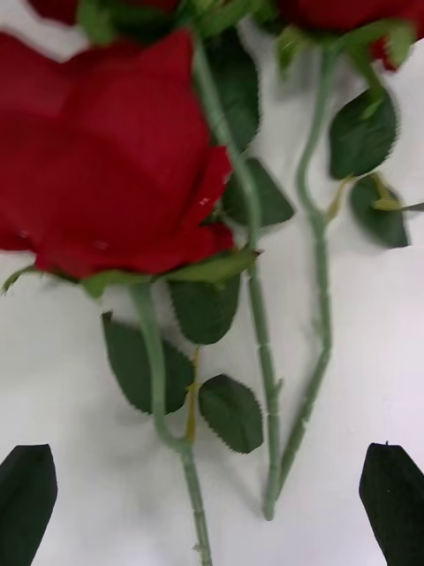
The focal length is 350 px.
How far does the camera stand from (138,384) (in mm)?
145

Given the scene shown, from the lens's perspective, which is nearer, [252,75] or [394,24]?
[394,24]

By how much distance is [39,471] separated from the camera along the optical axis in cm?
9.5

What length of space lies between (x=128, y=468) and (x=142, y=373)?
0.191ft

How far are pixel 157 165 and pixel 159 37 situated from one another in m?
0.05

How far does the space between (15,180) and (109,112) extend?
30mm

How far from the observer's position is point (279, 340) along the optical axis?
0.19 m

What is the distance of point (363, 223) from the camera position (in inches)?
7.32

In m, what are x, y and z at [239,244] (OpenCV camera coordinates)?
(0.014, -0.019, 0.168)

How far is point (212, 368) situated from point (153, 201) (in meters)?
0.11

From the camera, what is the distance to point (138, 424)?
16.6cm

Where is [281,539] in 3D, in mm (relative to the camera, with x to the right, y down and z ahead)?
(44, 159, 213)

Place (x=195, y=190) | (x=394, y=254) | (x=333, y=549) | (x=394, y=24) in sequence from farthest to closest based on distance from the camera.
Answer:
(x=333, y=549) > (x=394, y=254) > (x=394, y=24) > (x=195, y=190)

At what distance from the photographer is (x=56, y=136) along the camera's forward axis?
7.8 cm

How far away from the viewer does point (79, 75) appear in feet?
0.26

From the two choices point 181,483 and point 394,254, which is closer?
point 181,483

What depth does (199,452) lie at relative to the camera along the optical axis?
0.18 metres

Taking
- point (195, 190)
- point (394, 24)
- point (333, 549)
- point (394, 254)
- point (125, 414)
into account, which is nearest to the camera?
point (195, 190)

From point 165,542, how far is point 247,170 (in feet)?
0.63

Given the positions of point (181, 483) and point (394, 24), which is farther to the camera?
point (181, 483)

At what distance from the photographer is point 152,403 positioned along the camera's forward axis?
0.14 m

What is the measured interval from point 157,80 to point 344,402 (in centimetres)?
20.3

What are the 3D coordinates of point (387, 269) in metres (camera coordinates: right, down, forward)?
(0.107, -0.008, 0.208)
